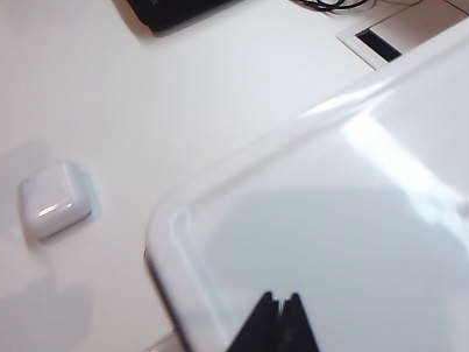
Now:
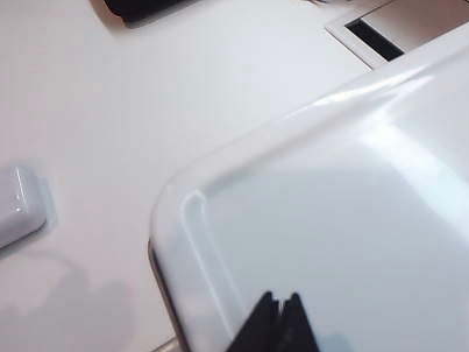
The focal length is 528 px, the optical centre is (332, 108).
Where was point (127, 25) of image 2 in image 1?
[155, 33]
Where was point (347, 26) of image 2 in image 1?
[357, 35]
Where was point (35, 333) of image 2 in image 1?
[85, 308]
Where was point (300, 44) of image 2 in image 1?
[314, 53]
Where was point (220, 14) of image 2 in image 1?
[240, 24]
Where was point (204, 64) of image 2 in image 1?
[226, 70]
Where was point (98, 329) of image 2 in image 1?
[142, 303]
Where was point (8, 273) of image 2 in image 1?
[58, 256]
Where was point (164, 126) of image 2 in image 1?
[192, 126]
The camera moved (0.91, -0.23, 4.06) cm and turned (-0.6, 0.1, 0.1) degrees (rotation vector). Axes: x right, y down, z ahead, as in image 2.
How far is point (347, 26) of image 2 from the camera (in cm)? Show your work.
Match in image 1: (357, 35)
Lens distortion: small
Without the rotation = (357, 35) rotated by (0.6, -0.1, -0.1) degrees = (356, 29)
Shift in x = 356 - 347 = 9 px, too small to triangulate
Depth ≈ 44.0 cm
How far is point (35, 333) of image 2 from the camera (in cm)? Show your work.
Match in image 1: (85, 308)
Lens distortion: small
Without the rotation = (85, 308) rotated by (0.6, -0.1, -0.1) degrees = (85, 302)
Shift in x = 85 - 35 = 50 px
Pixels from centre = 85 - 332 = -247 px
Depth = (focal length × move right - pixels from centre × move ahead) / shift = (528 × 0.91 - (-247) × 4.06) / 50 = (480.48 - (-1002.82)) / 50 = 1483.3 / 50 = 29.7 cm
